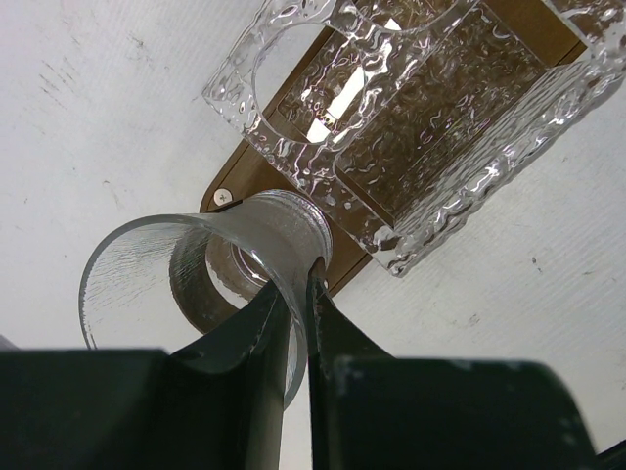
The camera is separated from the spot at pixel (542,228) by 9.0 inches.
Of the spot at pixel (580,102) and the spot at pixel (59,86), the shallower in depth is the spot at pixel (580,102).
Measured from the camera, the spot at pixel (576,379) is 10.1 inches away.
